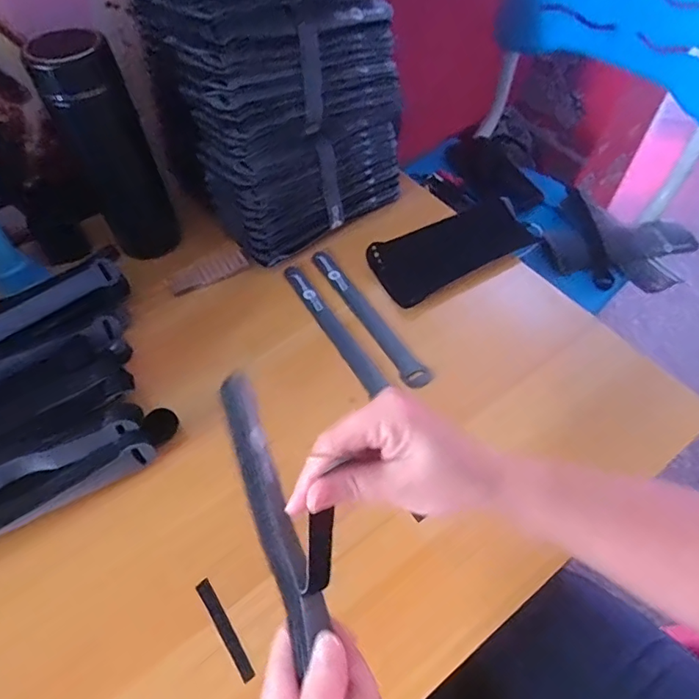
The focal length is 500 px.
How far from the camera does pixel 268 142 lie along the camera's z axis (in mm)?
483

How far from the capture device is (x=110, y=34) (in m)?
0.543

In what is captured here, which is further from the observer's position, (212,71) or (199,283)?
(199,283)

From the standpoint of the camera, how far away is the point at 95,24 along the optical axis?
0.531m

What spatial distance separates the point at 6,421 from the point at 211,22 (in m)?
0.376

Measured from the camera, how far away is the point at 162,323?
0.504 m

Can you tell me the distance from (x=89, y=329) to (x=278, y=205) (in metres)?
0.220

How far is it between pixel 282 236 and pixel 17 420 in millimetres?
299

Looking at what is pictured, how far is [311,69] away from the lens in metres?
0.475

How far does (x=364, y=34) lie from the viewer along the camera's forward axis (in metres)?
0.506

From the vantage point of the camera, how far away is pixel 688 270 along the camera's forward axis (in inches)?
50.64

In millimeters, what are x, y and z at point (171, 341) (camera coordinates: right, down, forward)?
(-176, -8, 491)

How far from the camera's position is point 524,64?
1.095 m

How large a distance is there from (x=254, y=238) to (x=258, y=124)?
110 mm

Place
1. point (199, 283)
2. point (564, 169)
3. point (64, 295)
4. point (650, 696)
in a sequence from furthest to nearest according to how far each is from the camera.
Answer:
point (564, 169) > point (199, 283) > point (64, 295) > point (650, 696)

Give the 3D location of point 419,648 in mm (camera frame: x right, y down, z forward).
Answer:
(50, 214, 356)

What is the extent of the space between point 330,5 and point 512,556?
0.501 metres

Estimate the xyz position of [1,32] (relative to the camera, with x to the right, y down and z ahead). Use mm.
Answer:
(-343, -312, 489)

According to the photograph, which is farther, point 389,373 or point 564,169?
point 564,169

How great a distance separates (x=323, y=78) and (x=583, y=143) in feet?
2.892

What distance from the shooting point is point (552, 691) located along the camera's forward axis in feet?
1.311

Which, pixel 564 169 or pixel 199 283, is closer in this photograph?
pixel 199 283

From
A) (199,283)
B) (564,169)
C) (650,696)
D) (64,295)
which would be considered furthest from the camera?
(564,169)
